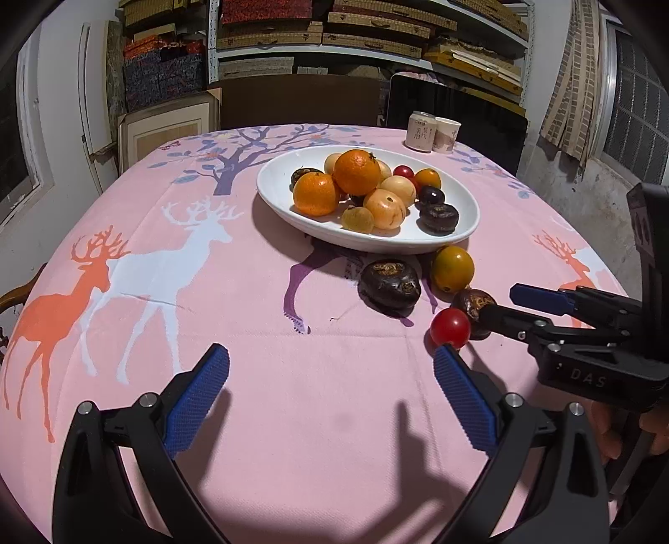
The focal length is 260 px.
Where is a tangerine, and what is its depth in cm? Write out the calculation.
Location: (314, 191)
Opposite edges: (292, 194), (339, 194)
Size in the image = 339 - 292 = 47 px
Physical size ≈ 4.4 cm
Distance from the camera = focal length · physical size / size in the image = 260 · 4.4 / 47 = 24.3 cm
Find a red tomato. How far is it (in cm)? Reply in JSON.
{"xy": [451, 327], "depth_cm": 15.0}
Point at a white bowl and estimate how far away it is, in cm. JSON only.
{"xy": [407, 240], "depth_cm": 18.7}
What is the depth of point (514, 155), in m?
1.269
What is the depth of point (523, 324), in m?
0.118
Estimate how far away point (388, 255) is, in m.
0.232
